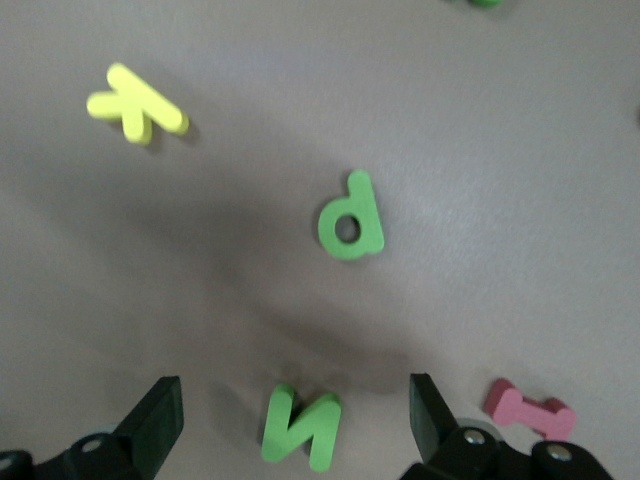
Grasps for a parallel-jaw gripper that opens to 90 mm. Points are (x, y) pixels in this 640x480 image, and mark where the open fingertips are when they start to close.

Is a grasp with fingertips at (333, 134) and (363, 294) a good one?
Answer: Yes

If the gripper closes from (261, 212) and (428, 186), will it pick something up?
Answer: Yes

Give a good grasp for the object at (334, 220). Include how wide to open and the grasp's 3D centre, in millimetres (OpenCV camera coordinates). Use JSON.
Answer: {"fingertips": [[290, 231], [404, 202]], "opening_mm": 46, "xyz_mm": [10, -10, 152]}

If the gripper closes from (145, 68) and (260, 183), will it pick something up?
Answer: No

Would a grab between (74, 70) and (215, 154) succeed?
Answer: Yes

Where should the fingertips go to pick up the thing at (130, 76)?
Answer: [[116, 160], [173, 66]]

